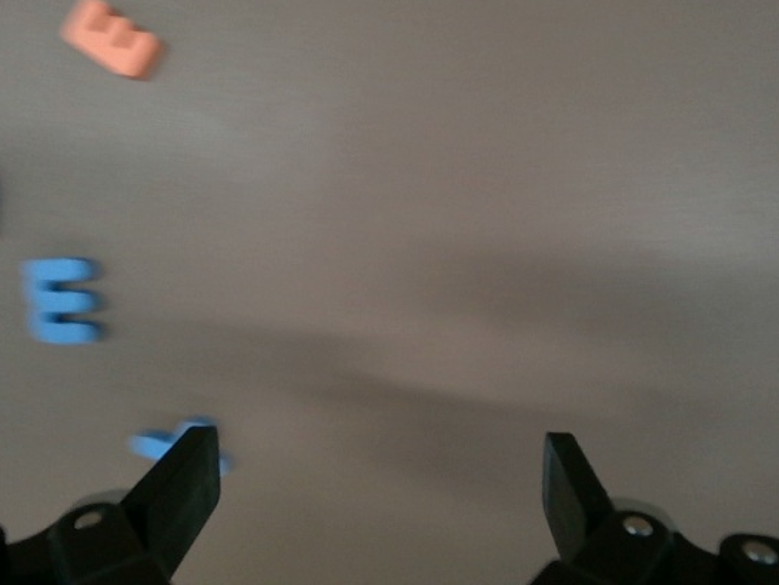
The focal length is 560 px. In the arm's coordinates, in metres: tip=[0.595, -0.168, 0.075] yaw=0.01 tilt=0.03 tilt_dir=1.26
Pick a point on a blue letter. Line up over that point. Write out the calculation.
Blue letter: pixel (52, 303)
Where the gripper would land: (392, 378)
Error right in the picture ≈ -0.145 m
Error up in the picture ≈ 0.037 m
Picture right, in the arm's axes = (cos(yaw), sin(yaw)) = (cos(0.01), sin(0.01)) = (1.000, 0.010)
Picture up, in the arm's axes = (-sin(yaw), cos(yaw)) = (-0.010, 1.000)
Move = error right · picture right + error up · picture up = -0.145 · (1.000, 0.010) + 0.037 · (-0.010, 1.000) = (-0.145, 0.036) m
New position = tip + move = (0.595, -0.168) + (-0.145, 0.036) = (0.450, -0.132) m
Length of the move = √((-0.145)² + 0.036²) = 0.149 m
Lined up already (within 0.02 m)? 0.149 ≥ 0.02, so no
